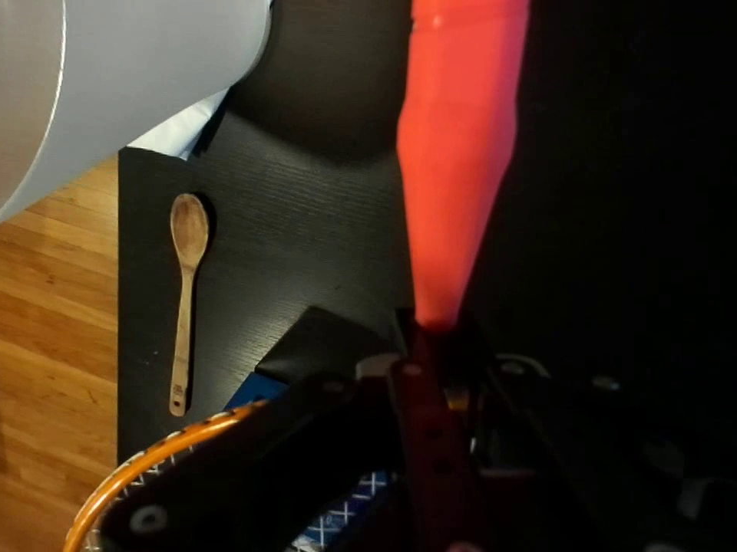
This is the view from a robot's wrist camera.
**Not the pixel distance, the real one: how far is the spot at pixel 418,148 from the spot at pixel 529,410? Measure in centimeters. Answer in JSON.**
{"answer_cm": 6.6}

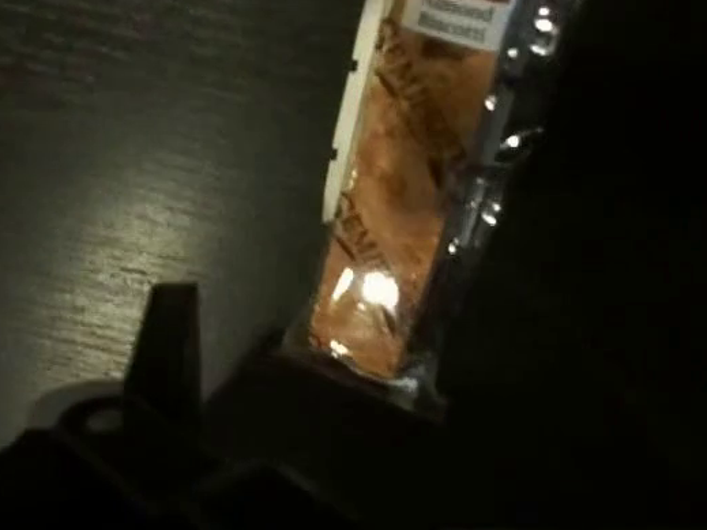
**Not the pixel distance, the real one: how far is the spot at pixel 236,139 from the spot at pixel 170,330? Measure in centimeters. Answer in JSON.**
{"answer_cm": 11.8}

